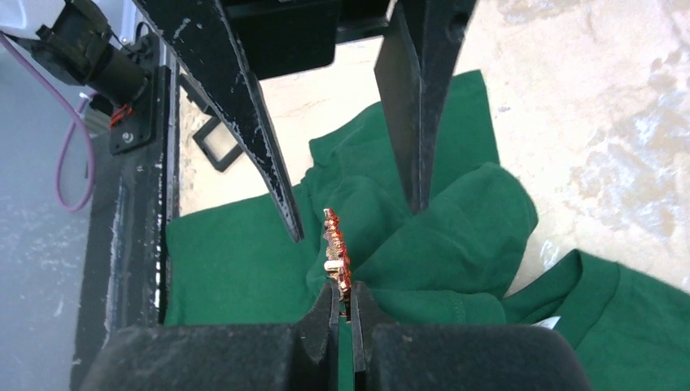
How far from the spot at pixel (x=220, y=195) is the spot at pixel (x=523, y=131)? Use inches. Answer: 12.7 in
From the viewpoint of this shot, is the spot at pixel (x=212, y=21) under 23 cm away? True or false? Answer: true
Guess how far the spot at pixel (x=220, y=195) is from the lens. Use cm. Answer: 40.4 cm
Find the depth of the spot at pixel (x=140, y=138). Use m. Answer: 0.468 m
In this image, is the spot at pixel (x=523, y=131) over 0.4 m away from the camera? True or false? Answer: false
